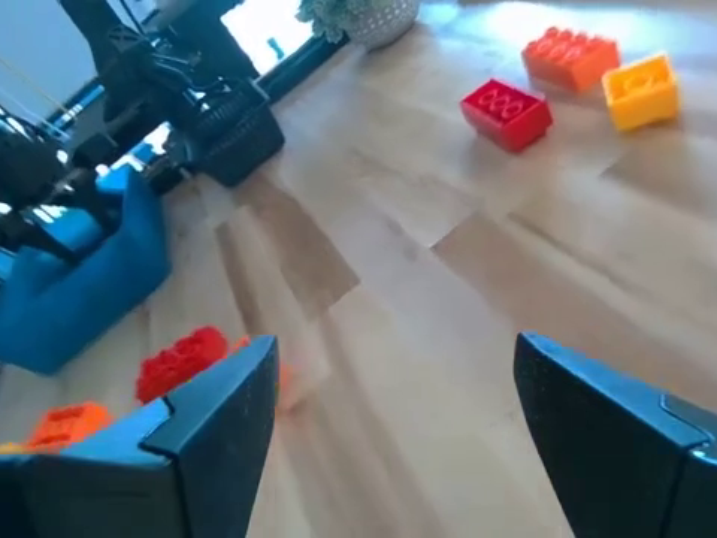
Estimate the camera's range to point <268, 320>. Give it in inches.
~13.4 in
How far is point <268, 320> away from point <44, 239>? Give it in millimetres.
~307 mm
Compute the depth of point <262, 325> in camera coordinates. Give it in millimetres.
~340 mm
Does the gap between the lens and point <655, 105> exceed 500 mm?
Nope
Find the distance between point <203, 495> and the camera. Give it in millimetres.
~66 mm
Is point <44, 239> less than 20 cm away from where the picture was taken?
Nope
